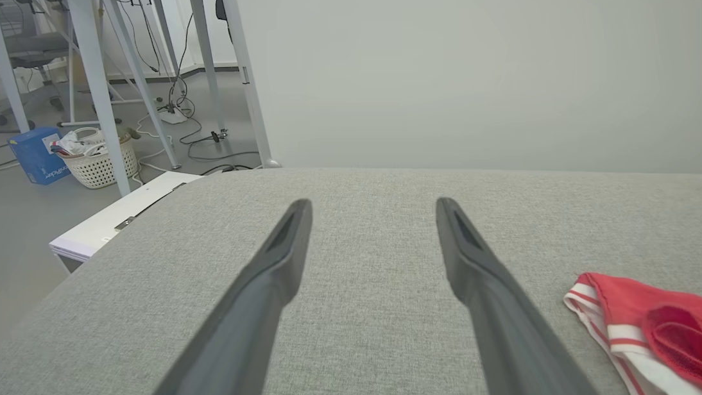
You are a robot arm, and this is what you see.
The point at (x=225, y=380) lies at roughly 0.057m from the camera.
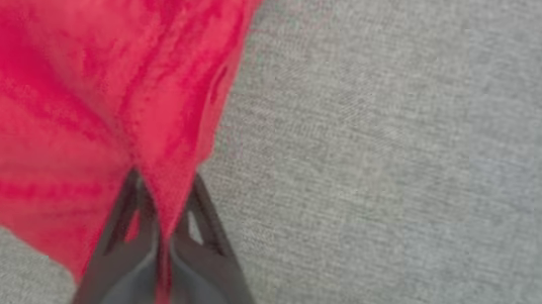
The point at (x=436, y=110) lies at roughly 0.167m from the camera.
